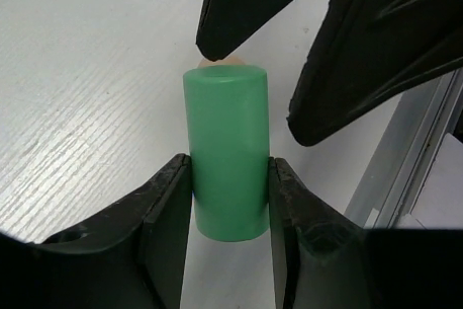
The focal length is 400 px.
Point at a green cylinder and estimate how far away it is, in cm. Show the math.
Location: (226, 96)
Opposite edges: (191, 156), (269, 150)
Apparent size = √((269 - 191)² + (156 - 150)²) = 78 px
True size ≈ 2.7 cm
Depth = focal length · true size / apparent size = 400 · 2.7 / 78 = 13.8 cm
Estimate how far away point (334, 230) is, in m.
0.078
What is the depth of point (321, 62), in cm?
9.8
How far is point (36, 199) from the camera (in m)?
0.250
